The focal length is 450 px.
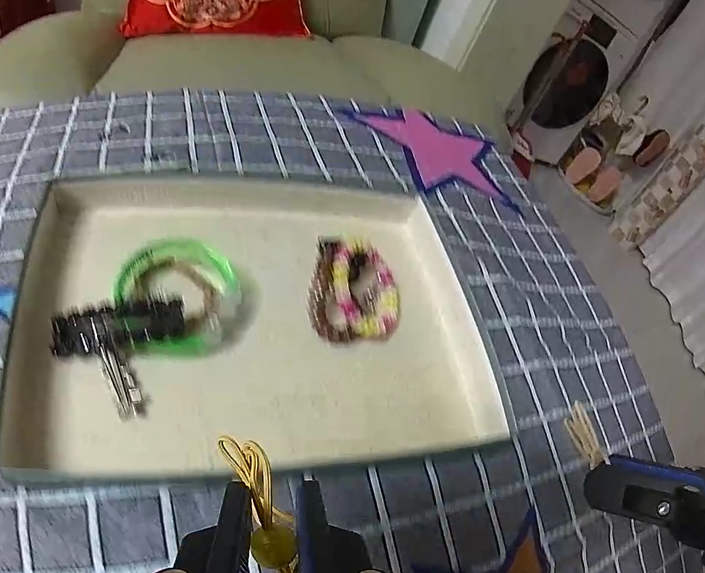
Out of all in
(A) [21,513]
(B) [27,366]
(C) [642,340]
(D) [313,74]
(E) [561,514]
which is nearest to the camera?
(A) [21,513]

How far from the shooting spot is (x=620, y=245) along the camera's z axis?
199.6 cm

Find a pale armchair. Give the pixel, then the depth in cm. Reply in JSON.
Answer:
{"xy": [224, 66], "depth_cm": 72.3}

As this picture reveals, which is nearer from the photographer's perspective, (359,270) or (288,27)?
(359,270)

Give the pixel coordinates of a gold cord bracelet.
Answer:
(251,473)

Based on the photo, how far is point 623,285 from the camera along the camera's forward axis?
1770 millimetres

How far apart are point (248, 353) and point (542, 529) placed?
0.772 feet

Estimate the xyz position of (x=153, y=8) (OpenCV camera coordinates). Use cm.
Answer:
(-37.7, -62.4, 75.6)

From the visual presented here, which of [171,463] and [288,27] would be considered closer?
[171,463]

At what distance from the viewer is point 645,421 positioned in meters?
0.375

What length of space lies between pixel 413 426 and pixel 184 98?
39.6cm

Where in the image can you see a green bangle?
(184, 299)

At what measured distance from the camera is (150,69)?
2.182ft

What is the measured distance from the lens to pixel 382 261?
33.0cm

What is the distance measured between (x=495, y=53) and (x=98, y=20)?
3.360ft

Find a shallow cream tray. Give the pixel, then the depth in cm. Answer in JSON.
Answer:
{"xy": [458, 321], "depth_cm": 32.2}

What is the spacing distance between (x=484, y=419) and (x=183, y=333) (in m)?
0.200

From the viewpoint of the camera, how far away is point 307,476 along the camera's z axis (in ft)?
0.749

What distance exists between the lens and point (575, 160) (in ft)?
6.677

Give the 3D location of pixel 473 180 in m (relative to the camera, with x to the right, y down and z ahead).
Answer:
(0.144, -0.128, 0.509)

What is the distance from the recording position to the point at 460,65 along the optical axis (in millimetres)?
1166
